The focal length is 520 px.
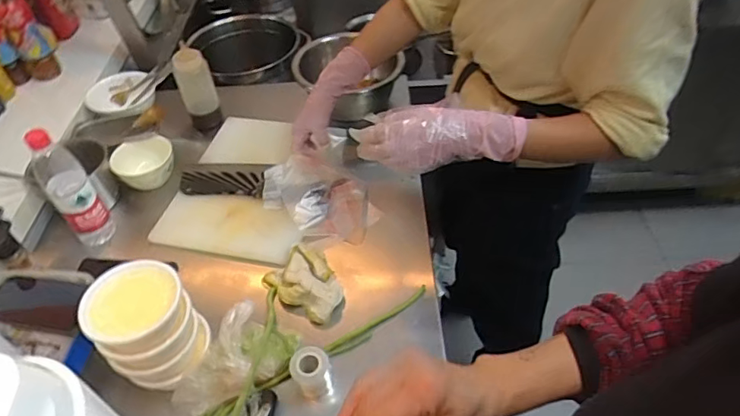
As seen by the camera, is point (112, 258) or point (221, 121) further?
point (221, 121)

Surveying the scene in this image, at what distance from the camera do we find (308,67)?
1.215m

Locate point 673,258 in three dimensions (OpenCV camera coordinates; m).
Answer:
(1.207, 0.201, 2.064)

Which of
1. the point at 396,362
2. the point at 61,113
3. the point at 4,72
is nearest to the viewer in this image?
the point at 396,362

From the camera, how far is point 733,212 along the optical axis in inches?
79.64

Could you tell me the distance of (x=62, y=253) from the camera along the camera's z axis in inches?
40.84

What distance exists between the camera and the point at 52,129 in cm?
122.9

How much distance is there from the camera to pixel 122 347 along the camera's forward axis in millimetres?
615

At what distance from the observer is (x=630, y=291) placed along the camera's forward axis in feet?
6.772

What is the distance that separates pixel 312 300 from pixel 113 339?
0.278 meters

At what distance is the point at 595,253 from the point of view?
2048 millimetres

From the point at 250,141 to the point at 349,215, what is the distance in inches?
14.32

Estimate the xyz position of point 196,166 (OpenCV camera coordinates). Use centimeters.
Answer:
(-34.3, -8.2, 102.4)

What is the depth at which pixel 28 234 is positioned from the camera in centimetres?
96.8

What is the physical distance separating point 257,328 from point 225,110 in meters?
0.574

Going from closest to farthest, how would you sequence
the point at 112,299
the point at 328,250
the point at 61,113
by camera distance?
the point at 112,299, the point at 328,250, the point at 61,113

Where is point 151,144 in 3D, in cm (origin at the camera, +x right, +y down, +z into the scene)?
(-43.3, -12.6, 102.9)

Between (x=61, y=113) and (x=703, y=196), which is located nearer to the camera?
(x=61, y=113)

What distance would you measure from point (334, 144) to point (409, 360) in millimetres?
638

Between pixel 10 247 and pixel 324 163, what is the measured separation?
520 mm

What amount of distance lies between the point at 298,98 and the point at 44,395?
74.7cm

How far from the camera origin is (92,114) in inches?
42.44

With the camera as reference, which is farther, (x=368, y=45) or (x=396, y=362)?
(x=368, y=45)
